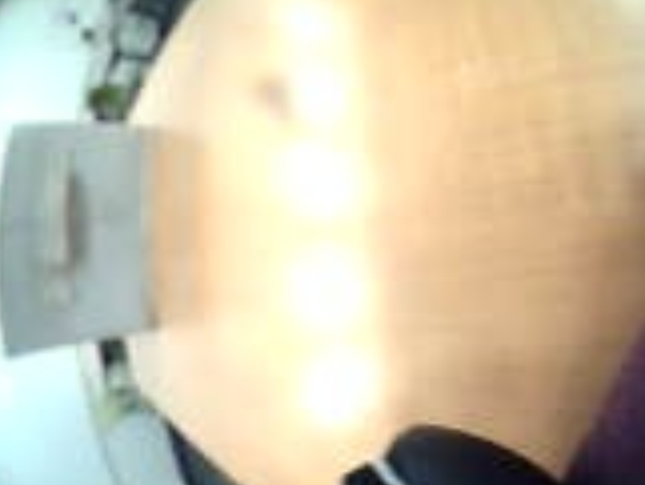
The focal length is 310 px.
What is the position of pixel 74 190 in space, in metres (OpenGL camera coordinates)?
(-0.222, 0.055, -0.234)

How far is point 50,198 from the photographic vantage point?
21.8cm

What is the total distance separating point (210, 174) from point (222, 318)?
92mm

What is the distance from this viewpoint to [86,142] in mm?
245

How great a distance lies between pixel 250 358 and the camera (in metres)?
0.160

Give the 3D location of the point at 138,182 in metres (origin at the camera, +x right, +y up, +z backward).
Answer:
(-0.179, 0.064, -0.278)

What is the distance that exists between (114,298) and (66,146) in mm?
150

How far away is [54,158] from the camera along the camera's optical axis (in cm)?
22.2

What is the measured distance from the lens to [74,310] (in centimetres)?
22.0

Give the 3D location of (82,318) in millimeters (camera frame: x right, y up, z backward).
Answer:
(-213, -60, -225)

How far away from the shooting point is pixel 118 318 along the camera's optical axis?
0.247 m

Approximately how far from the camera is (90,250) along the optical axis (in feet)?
0.783

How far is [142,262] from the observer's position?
271mm

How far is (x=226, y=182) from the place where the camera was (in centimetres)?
18.0
